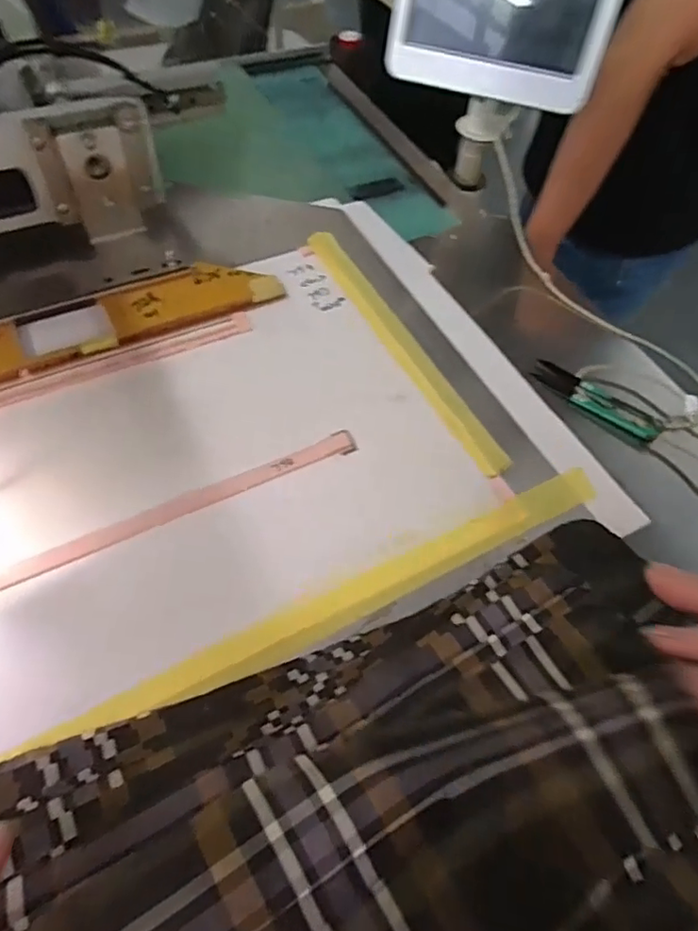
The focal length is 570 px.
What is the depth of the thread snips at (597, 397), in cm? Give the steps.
Endpoints: (533, 368), (659, 436)
Real size ~ 11.2 cm
Apparent size = sqrt((659 - 533)**2 + (436 - 368)**2) = 143 px
Depth = focal length * real size / apparent size = 570 * 11.2 / 143 = 44.6 cm
